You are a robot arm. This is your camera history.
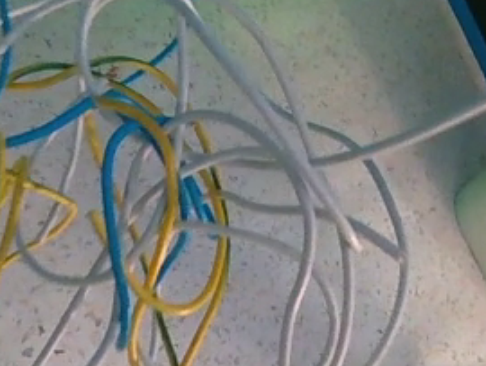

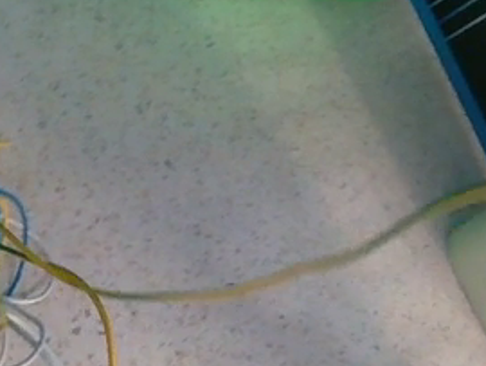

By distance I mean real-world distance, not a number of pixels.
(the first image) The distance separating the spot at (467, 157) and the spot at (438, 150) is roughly 4.0 centimeters.
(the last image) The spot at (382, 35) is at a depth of 60.3 centimeters.
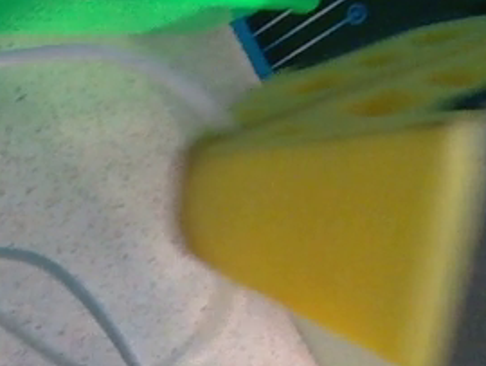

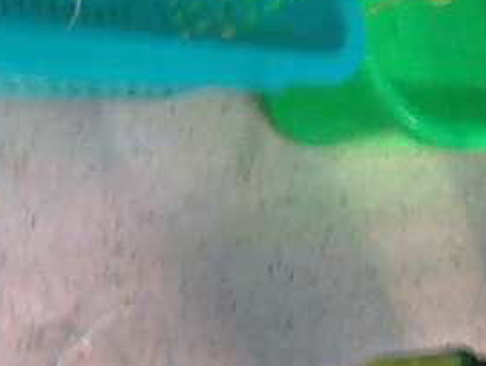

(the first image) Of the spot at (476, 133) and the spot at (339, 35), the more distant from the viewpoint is the spot at (476, 133).
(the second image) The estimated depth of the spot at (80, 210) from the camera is 30.6 centimeters.
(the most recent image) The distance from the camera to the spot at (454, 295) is 50.3 centimeters.
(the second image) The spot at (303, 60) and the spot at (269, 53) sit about 3.7 centimeters from each other.
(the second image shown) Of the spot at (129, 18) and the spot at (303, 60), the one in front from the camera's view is the spot at (129, 18).
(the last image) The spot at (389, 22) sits 55.2 centimeters from the camera.
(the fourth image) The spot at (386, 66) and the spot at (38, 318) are 33.6 centimeters apart.
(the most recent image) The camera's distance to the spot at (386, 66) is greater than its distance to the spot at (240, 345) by 17.0 centimeters.
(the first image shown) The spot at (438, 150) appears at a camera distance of 49.7 centimeters.
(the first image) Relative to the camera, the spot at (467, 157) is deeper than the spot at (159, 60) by 20.5 centimeters.
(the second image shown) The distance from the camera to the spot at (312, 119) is 47.3 centimeters.
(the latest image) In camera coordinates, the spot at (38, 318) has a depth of 29.1 centimeters.
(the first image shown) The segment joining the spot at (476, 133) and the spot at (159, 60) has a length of 31.4 centimeters.
